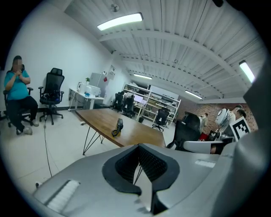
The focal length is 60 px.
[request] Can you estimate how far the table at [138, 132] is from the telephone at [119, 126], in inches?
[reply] Roughly 8.4 inches
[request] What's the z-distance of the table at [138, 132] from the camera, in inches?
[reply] Roughly 24.0 inches
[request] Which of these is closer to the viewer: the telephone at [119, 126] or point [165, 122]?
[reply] The telephone at [119, 126]
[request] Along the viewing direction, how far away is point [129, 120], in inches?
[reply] Roughly 34.3 inches
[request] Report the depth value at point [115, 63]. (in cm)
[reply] Roughly 246.7 centimetres
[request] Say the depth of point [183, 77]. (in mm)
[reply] Roughly 2406 millimetres
